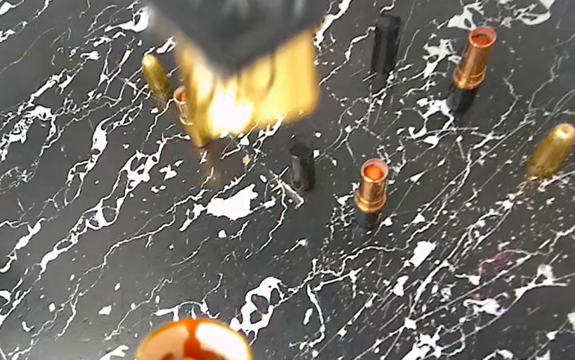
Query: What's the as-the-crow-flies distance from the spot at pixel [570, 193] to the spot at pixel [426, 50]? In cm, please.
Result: 15.3 cm
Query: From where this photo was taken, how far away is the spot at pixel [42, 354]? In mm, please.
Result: 343 mm
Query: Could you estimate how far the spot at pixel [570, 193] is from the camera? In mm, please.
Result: 370 mm
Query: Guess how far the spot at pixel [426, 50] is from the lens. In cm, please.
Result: 44.0 cm
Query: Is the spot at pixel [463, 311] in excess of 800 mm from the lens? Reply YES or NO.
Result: NO
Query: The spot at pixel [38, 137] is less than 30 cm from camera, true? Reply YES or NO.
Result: NO
